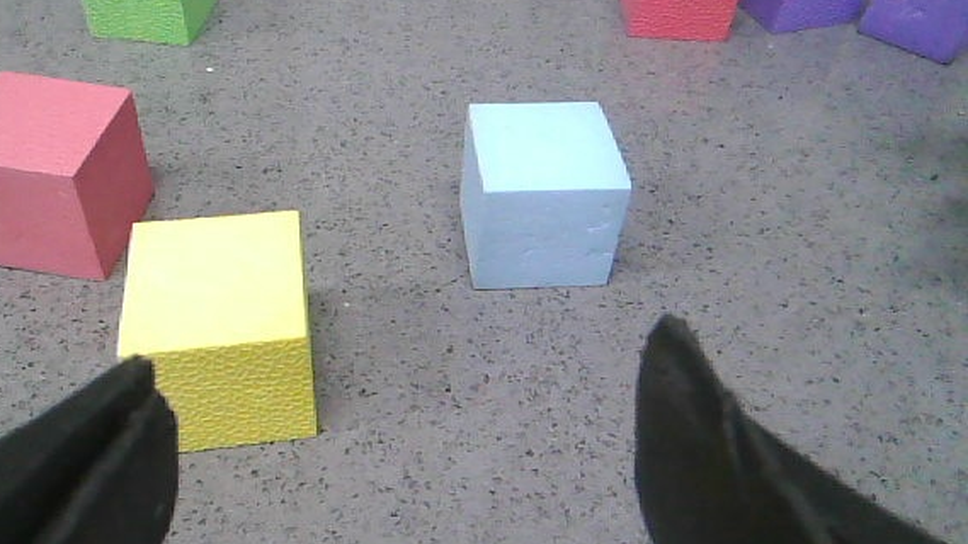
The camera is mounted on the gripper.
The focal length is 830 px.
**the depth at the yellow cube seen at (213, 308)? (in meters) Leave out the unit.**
0.279

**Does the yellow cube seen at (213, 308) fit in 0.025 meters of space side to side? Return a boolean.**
false

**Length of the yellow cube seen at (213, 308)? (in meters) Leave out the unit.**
0.083

